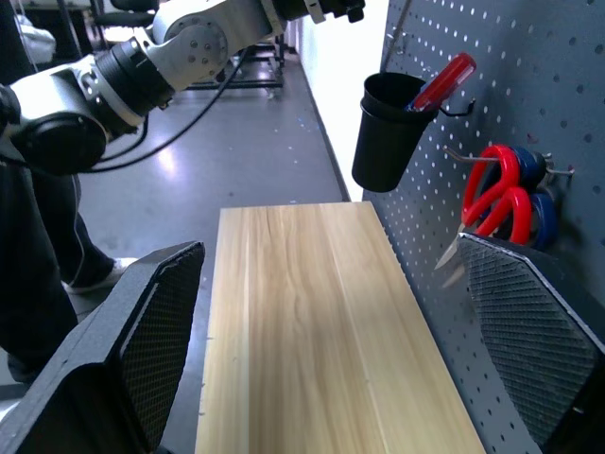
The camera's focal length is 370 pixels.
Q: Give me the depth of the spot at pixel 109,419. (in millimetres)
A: 63 mm.
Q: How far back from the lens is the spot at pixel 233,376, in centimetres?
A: 42.9 cm.
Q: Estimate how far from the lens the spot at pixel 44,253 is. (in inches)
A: 35.0 in.
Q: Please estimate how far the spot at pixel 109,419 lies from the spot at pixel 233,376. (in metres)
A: 0.394 m.
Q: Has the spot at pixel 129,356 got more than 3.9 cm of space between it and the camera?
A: Yep.
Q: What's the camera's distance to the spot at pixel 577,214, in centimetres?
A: 24.4 cm.
